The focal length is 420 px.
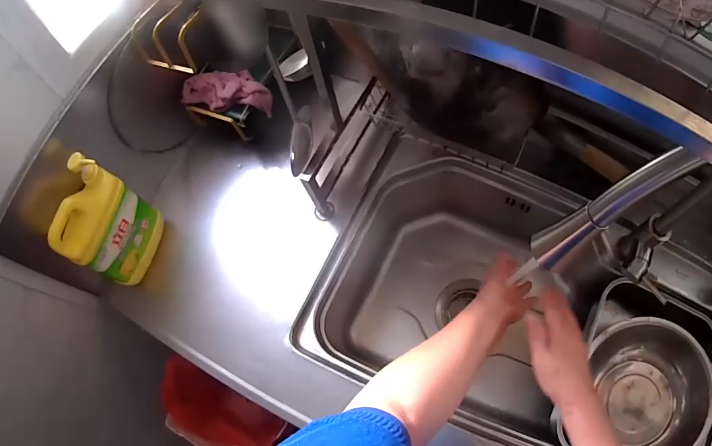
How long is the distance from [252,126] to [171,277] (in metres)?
0.31

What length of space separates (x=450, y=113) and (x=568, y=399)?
0.36 meters

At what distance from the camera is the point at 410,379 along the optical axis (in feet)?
1.33

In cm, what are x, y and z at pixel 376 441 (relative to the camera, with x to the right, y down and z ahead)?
(1.4, 16.4, 28.1)

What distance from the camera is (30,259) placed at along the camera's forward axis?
541mm

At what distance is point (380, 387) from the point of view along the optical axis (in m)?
0.40

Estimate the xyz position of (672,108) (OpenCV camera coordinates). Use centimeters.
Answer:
(16.0, -6.3, 16.1)

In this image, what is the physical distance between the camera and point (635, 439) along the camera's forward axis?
1.788 ft

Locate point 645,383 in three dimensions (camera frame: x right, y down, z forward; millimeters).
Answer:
(530, 286, 580)

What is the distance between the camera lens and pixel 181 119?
27.11 inches

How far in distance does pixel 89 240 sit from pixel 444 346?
51.2 cm

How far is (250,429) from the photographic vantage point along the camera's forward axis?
75.6cm

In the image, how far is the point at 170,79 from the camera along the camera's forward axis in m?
0.63

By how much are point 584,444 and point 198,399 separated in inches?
29.06

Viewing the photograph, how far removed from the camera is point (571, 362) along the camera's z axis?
40.3 cm

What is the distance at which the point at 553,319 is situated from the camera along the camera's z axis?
1.439ft
